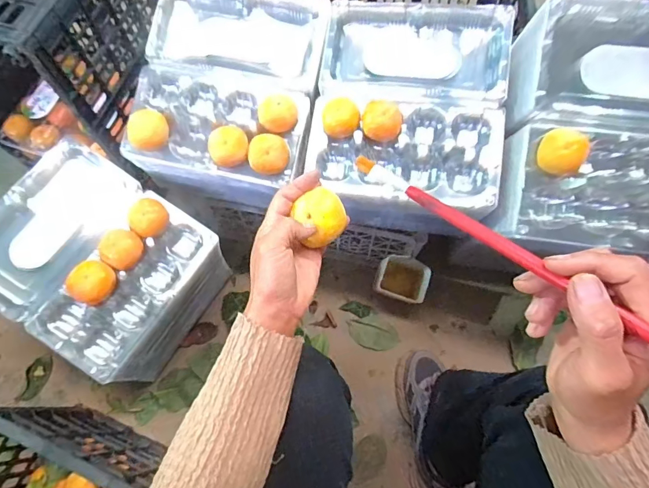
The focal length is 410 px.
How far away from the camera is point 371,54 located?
626 millimetres

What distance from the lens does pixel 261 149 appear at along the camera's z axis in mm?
564

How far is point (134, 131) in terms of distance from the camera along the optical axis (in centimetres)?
57.8

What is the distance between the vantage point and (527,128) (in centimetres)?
51.7

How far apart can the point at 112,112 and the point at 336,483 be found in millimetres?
651

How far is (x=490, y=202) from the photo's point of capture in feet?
1.773

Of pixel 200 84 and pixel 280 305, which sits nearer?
pixel 280 305

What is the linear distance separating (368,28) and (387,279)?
18.15 inches

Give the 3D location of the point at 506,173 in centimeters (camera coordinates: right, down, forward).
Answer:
(24.2, -9.5, 55.4)

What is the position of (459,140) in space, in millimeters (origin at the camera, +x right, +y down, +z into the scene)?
(189, -146, 584)

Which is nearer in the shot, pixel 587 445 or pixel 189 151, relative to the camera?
pixel 587 445

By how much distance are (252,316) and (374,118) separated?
337mm

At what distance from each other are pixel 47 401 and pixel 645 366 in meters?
0.946

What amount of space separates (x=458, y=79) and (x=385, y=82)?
0.104 m

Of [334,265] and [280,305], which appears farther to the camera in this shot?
[334,265]

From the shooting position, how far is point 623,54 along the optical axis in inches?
19.84

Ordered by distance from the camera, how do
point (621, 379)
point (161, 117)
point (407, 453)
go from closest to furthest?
point (621, 379)
point (161, 117)
point (407, 453)

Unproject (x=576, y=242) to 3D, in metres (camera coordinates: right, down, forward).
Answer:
(0.307, -0.002, 0.513)

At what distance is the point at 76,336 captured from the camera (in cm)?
56.5

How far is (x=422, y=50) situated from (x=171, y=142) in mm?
402

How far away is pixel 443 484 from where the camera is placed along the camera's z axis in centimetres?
64.3

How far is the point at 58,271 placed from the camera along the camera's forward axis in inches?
24.10

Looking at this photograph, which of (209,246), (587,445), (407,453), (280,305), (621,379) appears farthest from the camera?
(407,453)
